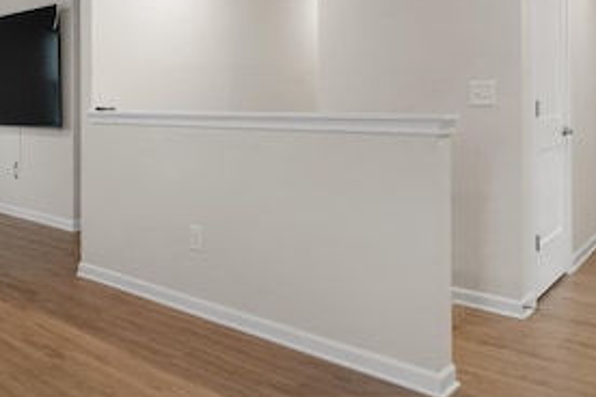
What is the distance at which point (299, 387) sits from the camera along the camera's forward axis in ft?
8.65

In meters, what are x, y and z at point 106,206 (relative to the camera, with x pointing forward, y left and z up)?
(3.74, 1.25, -0.05)

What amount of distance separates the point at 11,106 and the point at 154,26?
7.81ft

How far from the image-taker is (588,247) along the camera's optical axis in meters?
4.99

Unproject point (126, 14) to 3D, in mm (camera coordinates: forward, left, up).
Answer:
(3839, 1191, 1274)

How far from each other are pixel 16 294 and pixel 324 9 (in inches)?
105

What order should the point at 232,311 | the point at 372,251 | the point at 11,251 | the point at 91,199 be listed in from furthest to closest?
the point at 11,251
the point at 91,199
the point at 232,311
the point at 372,251

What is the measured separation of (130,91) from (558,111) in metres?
2.77

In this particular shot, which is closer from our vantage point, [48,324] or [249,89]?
[48,324]

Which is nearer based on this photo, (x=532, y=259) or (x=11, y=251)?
(x=532, y=259)

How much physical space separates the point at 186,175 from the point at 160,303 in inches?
30.8

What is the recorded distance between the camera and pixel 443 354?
266 centimetres

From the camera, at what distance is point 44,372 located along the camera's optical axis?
259 centimetres

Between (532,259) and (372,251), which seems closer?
(372,251)

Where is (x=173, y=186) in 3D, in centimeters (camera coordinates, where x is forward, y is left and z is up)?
(339, 73, 7)

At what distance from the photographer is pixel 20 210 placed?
579 centimetres

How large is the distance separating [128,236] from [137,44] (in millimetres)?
1351

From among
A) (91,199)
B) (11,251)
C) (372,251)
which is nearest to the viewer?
(372,251)

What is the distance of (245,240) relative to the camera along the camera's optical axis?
123 inches

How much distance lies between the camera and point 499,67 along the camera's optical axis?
11.0 ft

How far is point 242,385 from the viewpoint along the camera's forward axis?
262 cm

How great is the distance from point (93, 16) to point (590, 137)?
150 inches

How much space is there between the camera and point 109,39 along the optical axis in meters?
3.74
